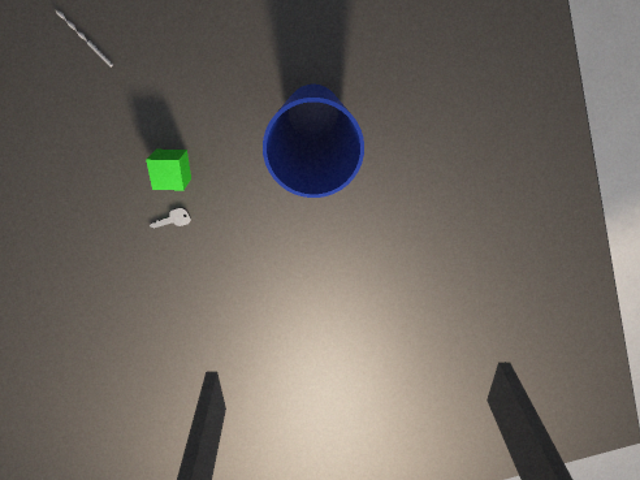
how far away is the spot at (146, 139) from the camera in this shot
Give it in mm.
419mm.
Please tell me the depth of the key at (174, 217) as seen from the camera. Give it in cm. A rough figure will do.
46cm.
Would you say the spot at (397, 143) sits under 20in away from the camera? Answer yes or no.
Yes.
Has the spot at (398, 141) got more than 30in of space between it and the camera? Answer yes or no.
No.
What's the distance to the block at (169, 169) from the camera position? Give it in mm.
403mm.
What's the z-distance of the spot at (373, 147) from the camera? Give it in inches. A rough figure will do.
17in.
